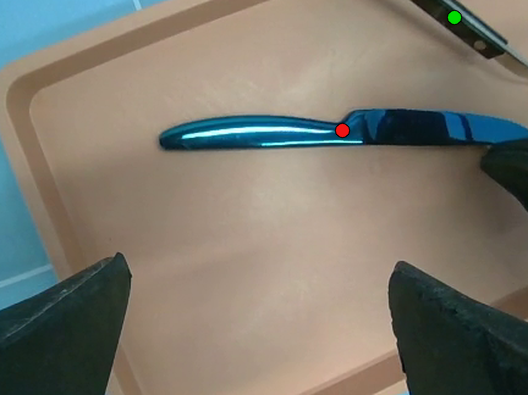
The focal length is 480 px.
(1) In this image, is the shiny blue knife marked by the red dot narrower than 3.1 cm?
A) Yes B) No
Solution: A
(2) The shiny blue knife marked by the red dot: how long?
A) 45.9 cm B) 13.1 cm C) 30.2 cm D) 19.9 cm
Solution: D
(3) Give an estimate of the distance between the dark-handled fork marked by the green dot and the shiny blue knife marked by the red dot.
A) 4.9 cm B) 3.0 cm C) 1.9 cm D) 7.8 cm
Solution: D
